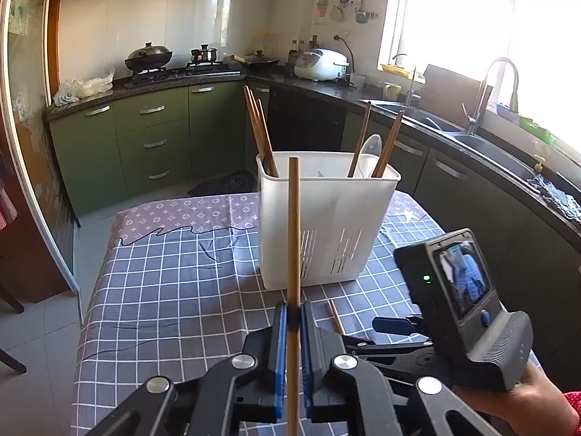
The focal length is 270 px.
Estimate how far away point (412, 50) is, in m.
1.194
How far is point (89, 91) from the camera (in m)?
1.103
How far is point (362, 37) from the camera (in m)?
1.313
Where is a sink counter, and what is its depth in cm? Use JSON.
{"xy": [492, 152], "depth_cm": 88.3}
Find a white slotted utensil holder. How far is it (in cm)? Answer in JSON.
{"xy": [325, 227], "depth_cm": 27.9}
